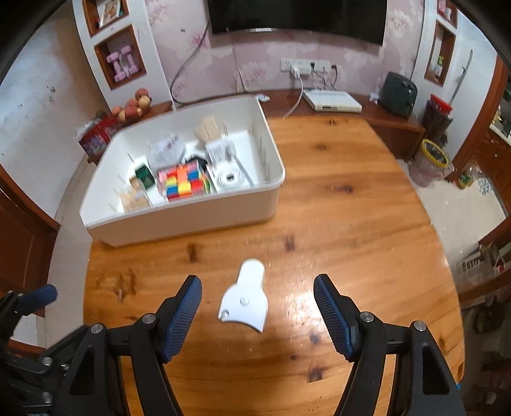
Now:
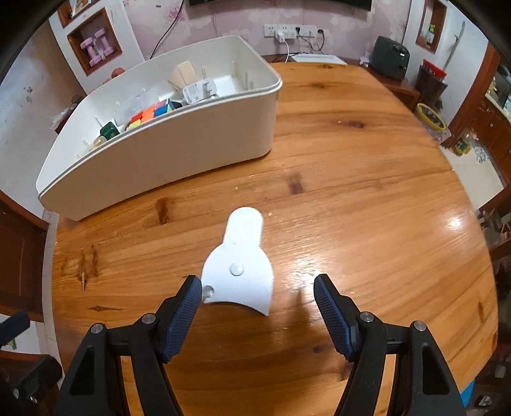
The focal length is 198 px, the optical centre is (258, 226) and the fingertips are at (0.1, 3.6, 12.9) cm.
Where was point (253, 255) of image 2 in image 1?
[256, 292]
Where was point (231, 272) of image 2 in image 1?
[240, 302]
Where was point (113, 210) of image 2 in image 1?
[149, 245]
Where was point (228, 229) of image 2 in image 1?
[240, 273]
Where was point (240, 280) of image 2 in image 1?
[246, 308]
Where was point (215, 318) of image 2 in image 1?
[226, 330]
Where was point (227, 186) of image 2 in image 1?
[241, 240]
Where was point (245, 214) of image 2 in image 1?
[252, 264]
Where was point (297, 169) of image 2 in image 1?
[293, 231]
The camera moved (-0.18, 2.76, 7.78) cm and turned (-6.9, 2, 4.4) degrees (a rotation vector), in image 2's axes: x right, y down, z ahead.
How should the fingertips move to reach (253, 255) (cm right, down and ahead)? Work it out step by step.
In image 1: (256, 292)
Lens distortion: too large to triangulate
Depth ≈ 14.1 cm
Right of the camera = (x - centre x) × depth / focal length = (253 - 258) × 14.1 / 198 = -0.4 cm
Down from the camera = (y - centre y) × depth / focal length = (255 - 226) × 14.1 / 198 = 2.1 cm
Offset = (right, down, depth) - fingertips = (-0.4, 2.1, 14.1) - (0.1, 3.6, 12.9) = (-0.5, -1.5, 1.2) cm
Would closing now pinch that exact spot? no
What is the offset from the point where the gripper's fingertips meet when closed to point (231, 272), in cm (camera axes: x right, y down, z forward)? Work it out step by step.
In image 1: (240, 302)
Lens distortion: small
Corrected for the turn = (240, 302) rotated by (6.9, -2, -4.4) degrees = (239, 277)
Shift in x = 239 - 231 = 8 px, too small to triangulate
Depth ≈ 13.7 cm
Right of the camera = (x - centre x) × depth / focal length = (231 - 258) × 13.7 / 198 = -1.9 cm
Down from the camera = (y - centre y) × depth / focal length = (272 - 226) × 13.7 / 198 = 3.2 cm
Offset = (right, down, depth) - fingertips = (-1.9, 3.2, 13.7) - (0.1, 3.6, 12.9) = (-2.0, -0.4, 0.8) cm
Would closing now pinch that exact spot? maybe
